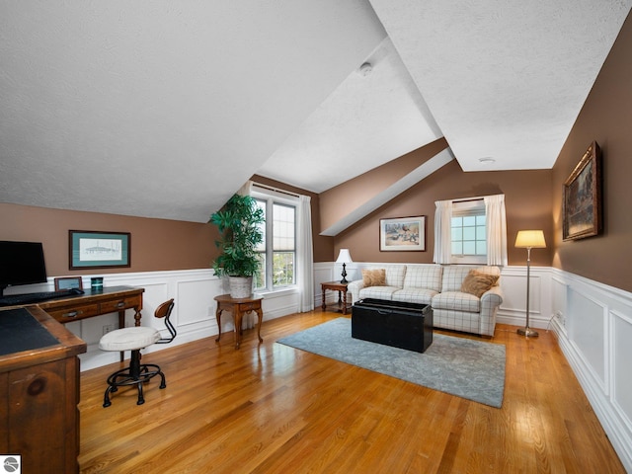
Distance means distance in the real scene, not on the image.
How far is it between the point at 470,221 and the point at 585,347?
2.71 m

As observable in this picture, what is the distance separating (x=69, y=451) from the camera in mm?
1043

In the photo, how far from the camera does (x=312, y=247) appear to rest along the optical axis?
219 inches

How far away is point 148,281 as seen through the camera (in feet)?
10.9

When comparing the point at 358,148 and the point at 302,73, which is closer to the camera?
the point at 302,73

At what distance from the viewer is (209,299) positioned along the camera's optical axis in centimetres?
391

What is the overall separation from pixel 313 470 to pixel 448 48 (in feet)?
8.77

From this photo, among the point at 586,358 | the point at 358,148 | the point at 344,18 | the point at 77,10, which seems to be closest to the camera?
the point at 77,10

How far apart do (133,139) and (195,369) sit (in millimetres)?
2196

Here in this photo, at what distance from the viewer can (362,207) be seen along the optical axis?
5.46 metres

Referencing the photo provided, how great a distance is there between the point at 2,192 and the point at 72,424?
2.39 metres

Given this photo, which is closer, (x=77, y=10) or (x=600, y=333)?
(x=77, y=10)

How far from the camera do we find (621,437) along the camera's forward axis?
1.65m

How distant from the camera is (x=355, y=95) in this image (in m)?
3.14

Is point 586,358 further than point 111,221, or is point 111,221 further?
point 111,221

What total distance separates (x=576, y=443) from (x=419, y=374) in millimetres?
1118

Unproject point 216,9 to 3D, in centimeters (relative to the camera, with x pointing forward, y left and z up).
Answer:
(178, 61, 141)

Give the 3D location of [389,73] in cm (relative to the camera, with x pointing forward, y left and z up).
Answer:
(283, -72, 161)

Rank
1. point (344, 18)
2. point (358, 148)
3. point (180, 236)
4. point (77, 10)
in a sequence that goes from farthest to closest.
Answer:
1. point (358, 148)
2. point (180, 236)
3. point (344, 18)
4. point (77, 10)

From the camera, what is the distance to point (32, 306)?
198cm

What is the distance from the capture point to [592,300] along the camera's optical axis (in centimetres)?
227

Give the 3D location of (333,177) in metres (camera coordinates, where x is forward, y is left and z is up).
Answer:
(5.26, -0.32, 1.09)

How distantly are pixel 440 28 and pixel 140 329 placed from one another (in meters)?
3.12
